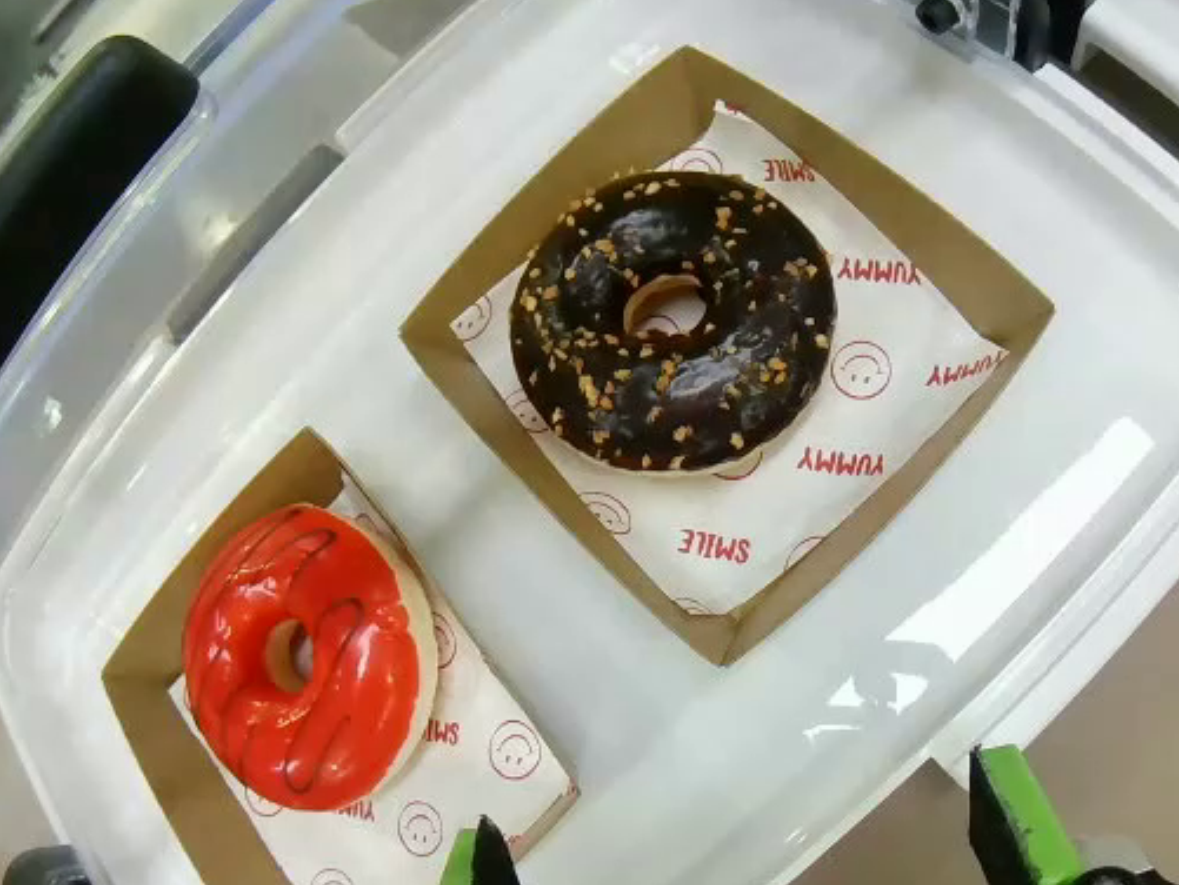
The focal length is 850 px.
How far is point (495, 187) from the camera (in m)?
0.283
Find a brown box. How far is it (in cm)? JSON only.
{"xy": [664, 111], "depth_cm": 25.2}
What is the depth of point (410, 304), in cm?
28.4
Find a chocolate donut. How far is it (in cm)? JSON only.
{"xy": [643, 401], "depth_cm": 22.3}
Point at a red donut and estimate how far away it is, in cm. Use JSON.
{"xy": [314, 742], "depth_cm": 23.7}
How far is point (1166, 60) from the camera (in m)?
0.210
